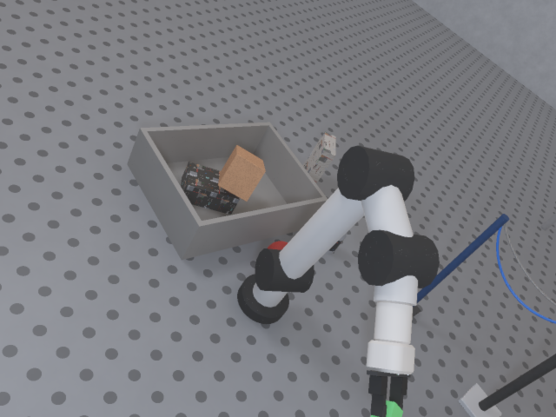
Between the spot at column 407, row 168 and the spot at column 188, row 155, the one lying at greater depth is the spot at column 188, row 155.
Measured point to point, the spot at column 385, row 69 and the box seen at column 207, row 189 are 1.52 m apart.
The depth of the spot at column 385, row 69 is 2.46 m.
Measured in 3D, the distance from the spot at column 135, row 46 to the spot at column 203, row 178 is 0.63 m.
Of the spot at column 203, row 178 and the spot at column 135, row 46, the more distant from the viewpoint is the spot at column 135, row 46.
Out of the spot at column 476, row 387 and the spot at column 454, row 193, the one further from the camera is the spot at column 454, row 193.
